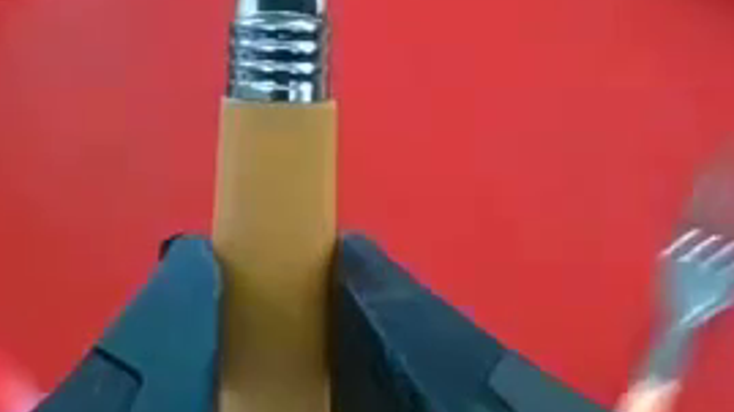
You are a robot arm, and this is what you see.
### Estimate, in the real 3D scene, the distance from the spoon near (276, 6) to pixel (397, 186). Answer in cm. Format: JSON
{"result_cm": 30.9}

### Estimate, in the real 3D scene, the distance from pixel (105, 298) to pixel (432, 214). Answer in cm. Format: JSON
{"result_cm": 16.6}

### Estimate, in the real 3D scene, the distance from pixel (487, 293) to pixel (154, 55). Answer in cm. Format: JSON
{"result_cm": 21.2}

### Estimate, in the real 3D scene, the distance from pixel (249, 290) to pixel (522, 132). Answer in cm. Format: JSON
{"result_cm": 31.6}

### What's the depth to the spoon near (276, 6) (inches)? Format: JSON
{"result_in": 4.0}

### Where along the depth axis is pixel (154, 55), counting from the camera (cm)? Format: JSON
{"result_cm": 46.1}

